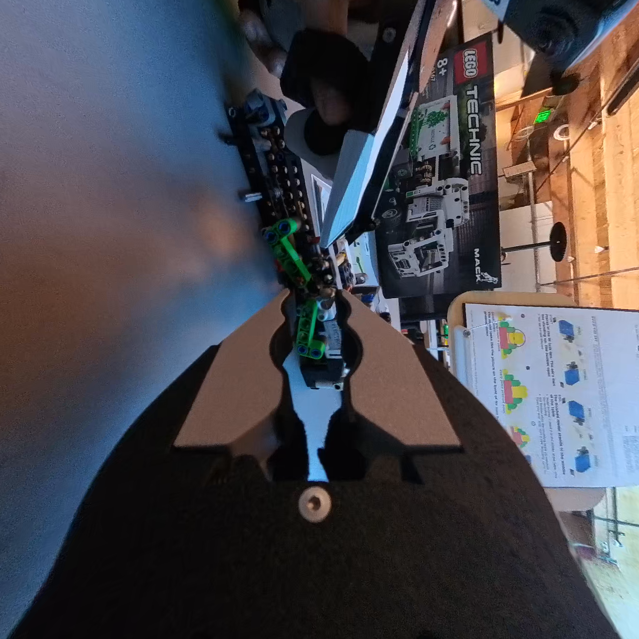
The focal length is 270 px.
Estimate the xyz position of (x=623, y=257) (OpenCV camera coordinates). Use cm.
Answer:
(460.0, -93.8, 405.2)

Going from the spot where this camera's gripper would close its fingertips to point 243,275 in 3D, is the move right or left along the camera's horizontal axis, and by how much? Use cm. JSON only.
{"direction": "left", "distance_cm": 4.8}

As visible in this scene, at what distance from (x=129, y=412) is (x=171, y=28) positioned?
0.611ft

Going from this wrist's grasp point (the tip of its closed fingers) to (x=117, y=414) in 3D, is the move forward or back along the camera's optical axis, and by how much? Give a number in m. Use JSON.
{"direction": "back", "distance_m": 0.049}

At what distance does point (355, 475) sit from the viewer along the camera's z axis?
0.703 ft

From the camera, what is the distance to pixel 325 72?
0.138 m

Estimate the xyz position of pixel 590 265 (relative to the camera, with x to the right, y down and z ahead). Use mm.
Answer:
(4800, -956, 4741)

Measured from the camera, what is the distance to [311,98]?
150mm

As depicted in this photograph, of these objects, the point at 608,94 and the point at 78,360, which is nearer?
the point at 78,360

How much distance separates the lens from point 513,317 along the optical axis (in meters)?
0.450

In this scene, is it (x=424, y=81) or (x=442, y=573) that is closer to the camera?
(x=442, y=573)

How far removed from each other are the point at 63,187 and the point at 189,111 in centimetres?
8.4

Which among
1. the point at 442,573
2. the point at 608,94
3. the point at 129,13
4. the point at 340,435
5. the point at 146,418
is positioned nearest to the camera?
the point at 442,573

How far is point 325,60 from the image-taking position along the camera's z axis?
0.448 ft

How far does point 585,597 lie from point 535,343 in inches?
20.21

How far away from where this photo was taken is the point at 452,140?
412 mm

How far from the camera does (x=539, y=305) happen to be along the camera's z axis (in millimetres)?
457

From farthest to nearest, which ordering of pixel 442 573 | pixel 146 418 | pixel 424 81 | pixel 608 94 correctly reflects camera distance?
pixel 608 94 > pixel 424 81 > pixel 146 418 > pixel 442 573

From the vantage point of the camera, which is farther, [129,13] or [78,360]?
[129,13]

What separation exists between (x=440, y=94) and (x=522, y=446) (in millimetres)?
553

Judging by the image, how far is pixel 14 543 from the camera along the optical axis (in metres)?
0.077

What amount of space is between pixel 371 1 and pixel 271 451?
0.217 metres

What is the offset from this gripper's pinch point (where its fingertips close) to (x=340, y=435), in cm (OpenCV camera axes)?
(2.0, 11.9, 8.9)

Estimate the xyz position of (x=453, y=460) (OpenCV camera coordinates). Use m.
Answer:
(0.030, 0.032, 0.060)

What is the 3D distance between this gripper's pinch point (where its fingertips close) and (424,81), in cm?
16.1

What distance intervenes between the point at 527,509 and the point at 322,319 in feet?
0.366

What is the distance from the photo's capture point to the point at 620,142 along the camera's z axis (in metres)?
4.053
